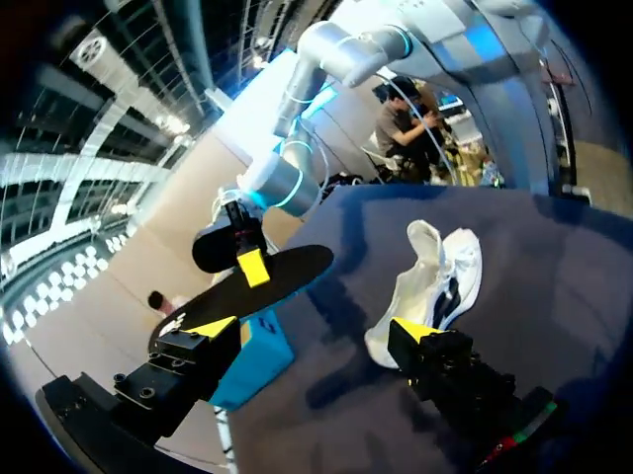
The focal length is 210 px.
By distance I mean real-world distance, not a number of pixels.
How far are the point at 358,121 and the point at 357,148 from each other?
0.335 metres

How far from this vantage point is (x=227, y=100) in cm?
445.1

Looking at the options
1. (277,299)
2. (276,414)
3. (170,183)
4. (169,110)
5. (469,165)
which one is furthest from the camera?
(169,110)

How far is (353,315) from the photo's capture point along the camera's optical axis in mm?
465

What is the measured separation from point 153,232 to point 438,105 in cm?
363.0

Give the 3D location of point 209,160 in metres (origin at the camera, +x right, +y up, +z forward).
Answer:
(-1.187, 0.919, 2.011)

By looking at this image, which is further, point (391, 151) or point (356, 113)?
point (356, 113)

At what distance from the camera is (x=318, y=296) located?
0.607 meters

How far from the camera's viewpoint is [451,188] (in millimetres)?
493

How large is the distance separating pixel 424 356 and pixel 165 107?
6713mm

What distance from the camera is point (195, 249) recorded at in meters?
0.264

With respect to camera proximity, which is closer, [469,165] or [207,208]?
[469,165]

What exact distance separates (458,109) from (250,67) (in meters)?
5.576

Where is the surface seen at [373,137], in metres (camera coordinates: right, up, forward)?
(0.618, 1.103, 1.955)

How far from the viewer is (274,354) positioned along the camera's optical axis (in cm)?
45.3

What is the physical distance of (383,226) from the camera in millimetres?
622

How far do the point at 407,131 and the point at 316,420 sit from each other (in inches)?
77.22

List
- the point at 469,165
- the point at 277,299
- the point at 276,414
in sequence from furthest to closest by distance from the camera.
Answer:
the point at 469,165
the point at 276,414
the point at 277,299

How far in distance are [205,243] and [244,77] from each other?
6329 millimetres

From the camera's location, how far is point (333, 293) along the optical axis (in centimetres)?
57.0

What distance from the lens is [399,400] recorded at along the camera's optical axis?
25.0cm

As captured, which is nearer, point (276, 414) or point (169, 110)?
point (276, 414)

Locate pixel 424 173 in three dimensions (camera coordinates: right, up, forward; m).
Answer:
(1.077, 0.675, 1.771)
